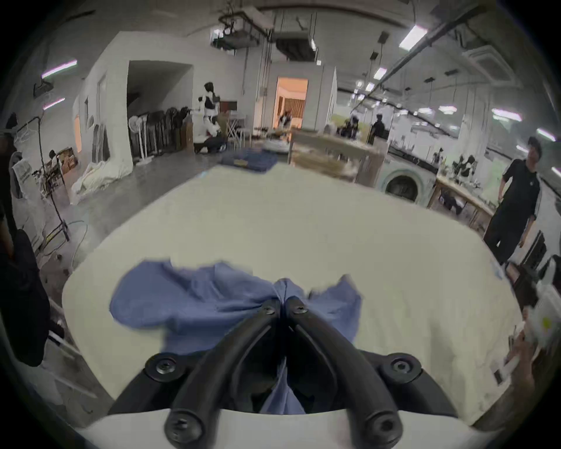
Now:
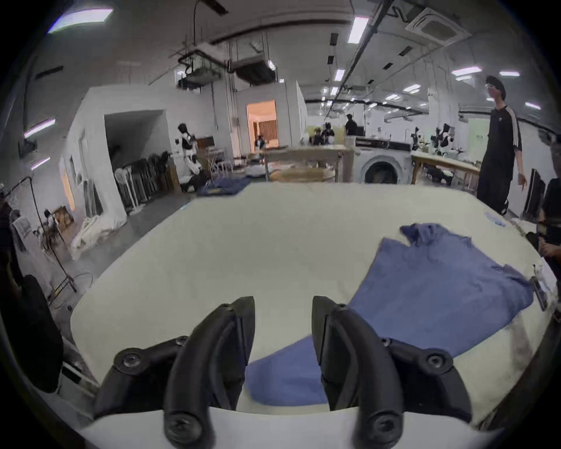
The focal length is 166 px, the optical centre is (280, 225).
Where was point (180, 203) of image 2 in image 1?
[191, 163]
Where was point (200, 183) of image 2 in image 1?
[214, 145]
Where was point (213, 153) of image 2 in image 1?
[234, 119]
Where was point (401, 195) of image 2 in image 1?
[422, 219]
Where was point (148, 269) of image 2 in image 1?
[162, 245]
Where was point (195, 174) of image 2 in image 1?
[212, 136]
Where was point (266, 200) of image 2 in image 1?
[297, 188]
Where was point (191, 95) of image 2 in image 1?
[224, 55]
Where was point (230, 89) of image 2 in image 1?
[265, 58]
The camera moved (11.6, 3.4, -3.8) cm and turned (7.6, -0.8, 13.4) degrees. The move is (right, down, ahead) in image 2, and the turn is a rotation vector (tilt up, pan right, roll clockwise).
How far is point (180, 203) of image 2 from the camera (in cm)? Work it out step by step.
Same point in image 1: (191, 163)
Lens distortion: too large to triangulate
Depth by eye ≈ 283.6 cm
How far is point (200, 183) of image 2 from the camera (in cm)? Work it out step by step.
Same point in image 1: (214, 145)
Lens distortion: too large to triangulate
Depth by eye ≈ 321.7 cm
